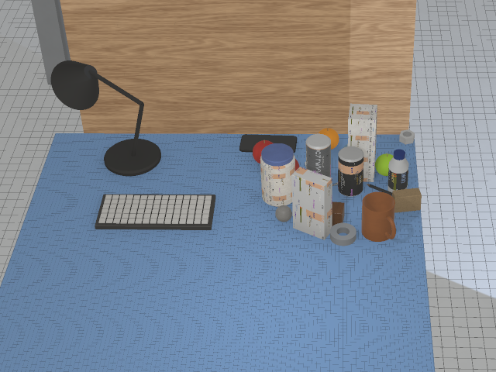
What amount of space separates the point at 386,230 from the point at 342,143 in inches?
16.48

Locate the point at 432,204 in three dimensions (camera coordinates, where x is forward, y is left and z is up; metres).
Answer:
(3.755, -0.660, -0.068)

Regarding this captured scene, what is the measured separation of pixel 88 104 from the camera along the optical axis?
286.2 centimetres

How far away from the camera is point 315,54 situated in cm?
317.6

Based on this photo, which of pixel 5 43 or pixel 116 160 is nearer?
pixel 116 160

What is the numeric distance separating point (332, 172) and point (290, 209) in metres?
0.227

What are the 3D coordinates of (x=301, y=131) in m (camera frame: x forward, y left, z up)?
(3.360, -0.173, 0.175)

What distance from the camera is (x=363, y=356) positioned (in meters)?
2.320

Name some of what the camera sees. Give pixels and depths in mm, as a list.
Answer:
- can [318,154]: 2737 mm
- box [312,202]: 2571 mm

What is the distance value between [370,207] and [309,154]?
0.230m

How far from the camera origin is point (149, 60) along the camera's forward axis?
3.232m

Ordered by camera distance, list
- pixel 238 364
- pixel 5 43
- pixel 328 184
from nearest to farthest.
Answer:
1. pixel 238 364
2. pixel 328 184
3. pixel 5 43

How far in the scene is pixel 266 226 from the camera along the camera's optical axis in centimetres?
267.6

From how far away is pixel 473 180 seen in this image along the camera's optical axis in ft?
12.641

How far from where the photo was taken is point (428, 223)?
3.678 metres

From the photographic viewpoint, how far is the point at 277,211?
2666 millimetres

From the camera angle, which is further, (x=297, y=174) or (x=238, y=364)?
(x=297, y=174)
